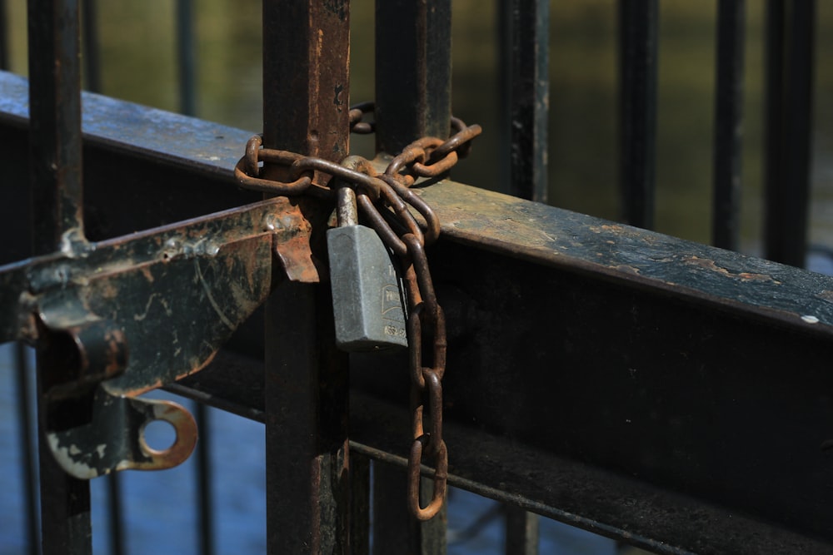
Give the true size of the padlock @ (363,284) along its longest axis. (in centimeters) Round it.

8 cm

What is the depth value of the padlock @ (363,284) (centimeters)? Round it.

90 cm

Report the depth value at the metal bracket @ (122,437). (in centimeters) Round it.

85 cm

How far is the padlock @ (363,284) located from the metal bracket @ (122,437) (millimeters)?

145 mm

